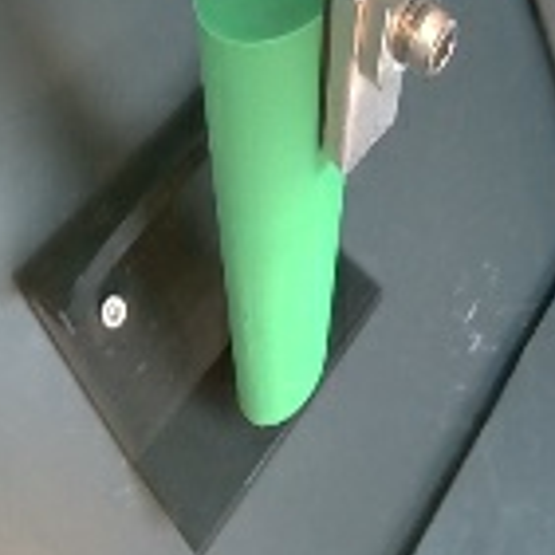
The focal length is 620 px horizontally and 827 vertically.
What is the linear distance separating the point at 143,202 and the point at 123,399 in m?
0.08

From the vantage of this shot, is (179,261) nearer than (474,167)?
Yes

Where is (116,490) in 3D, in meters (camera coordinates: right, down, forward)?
(-0.068, 0.067, 0.266)

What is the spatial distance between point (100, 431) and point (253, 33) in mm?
179

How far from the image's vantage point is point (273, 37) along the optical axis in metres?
0.12

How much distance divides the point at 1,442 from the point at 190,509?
2.98 inches

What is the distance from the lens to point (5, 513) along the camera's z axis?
0.24 meters

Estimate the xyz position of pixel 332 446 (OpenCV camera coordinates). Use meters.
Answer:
(0.029, 0.065, 0.329)

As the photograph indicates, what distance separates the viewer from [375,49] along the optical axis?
110 mm

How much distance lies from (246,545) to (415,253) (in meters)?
0.15

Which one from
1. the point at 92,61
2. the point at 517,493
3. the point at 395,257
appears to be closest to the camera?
the point at 92,61

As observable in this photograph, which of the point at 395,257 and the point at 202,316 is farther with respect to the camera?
the point at 395,257

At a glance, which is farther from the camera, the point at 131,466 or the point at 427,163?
the point at 427,163

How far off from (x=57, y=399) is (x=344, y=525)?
16.4cm

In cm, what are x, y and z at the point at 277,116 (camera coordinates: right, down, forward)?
(0.0, -2.6, 13.0)

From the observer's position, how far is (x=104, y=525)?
265 millimetres

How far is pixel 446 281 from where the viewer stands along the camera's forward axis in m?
0.37

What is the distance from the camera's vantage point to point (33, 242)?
0.24 m

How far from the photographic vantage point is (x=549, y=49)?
0.41 m

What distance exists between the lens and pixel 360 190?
327 millimetres

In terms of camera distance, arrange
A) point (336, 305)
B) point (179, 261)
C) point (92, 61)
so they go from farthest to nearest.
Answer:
point (336, 305) > point (179, 261) > point (92, 61)

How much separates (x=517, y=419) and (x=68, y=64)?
29.9 centimetres

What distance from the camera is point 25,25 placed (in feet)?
0.75
